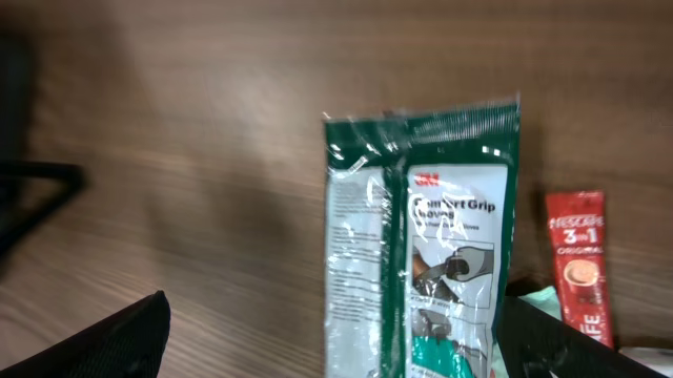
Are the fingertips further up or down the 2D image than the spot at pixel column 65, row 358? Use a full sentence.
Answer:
The fingertips are further up in the 2D image.
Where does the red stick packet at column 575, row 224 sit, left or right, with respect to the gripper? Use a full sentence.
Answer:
With the gripper as reference, the red stick packet sits to the right.
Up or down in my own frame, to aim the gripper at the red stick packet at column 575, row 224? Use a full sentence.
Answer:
In the end effector's frame, the vertical direction toward the red stick packet at column 575, row 224 is down.
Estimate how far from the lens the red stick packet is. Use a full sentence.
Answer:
The estimated depth of the red stick packet from the camera is 8.4 inches.
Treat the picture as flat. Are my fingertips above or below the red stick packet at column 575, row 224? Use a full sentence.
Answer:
The fingertips appear below the red stick packet at column 575, row 224 in the picture.
